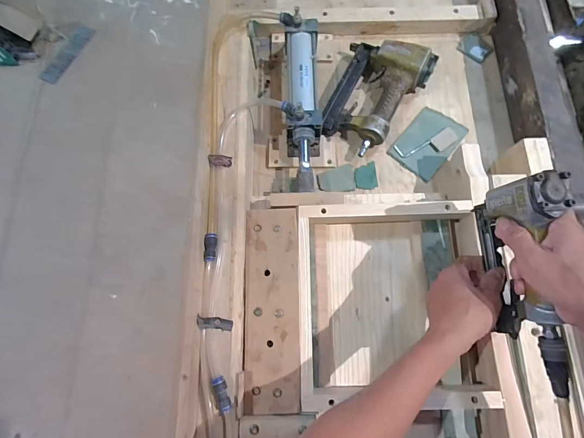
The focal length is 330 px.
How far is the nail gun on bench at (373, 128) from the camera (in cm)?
60.2
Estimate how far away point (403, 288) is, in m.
0.470
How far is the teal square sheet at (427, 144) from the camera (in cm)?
60.6
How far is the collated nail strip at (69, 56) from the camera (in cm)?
49.1
